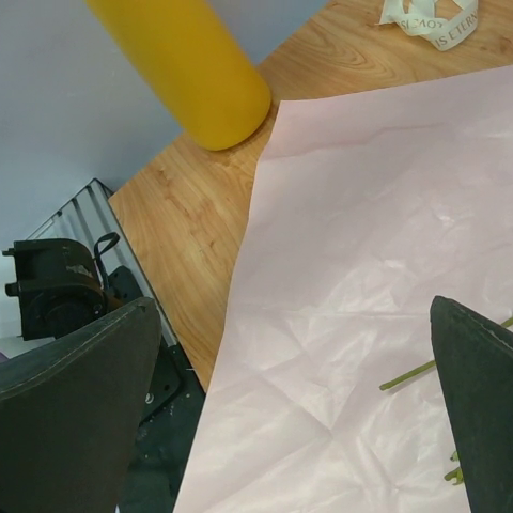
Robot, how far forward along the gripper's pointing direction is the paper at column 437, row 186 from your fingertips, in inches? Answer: It's 9.5 inches.
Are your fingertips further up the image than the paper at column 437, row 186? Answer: No.
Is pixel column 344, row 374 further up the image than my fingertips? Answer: No.
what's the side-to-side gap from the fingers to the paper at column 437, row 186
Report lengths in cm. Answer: It comes to 13.7 centimeters to the right.
